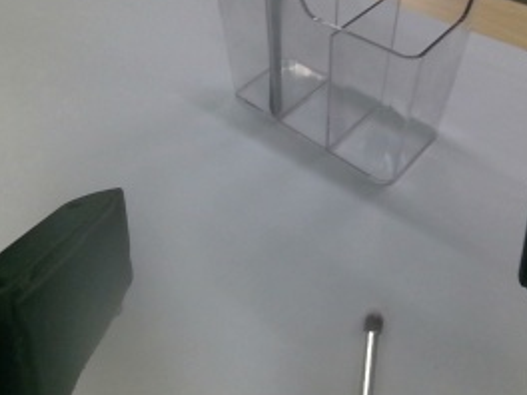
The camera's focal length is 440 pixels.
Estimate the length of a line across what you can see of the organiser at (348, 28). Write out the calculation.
Real span ≈ 13.1 cm
Opposite edges: (221, 5), (452, 82)
Span in the image = √((452 − 221)² + (82 − 5)²) = 243 px
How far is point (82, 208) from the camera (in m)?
0.079
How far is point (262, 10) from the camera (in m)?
0.220
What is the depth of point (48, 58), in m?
0.336
